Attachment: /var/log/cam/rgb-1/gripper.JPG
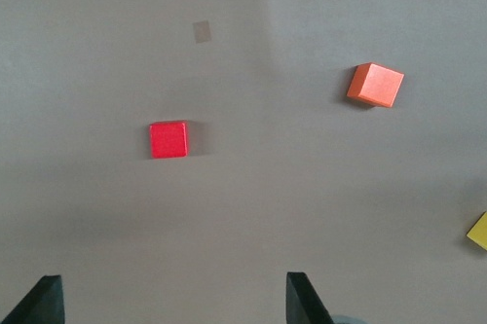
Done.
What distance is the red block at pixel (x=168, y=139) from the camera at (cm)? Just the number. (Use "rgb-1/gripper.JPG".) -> 53
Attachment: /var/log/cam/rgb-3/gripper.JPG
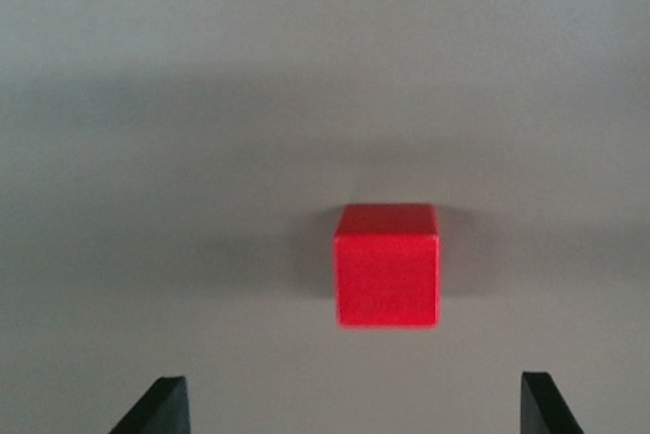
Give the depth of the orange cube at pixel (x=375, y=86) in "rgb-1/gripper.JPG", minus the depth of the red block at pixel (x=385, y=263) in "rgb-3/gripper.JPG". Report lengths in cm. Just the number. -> 25
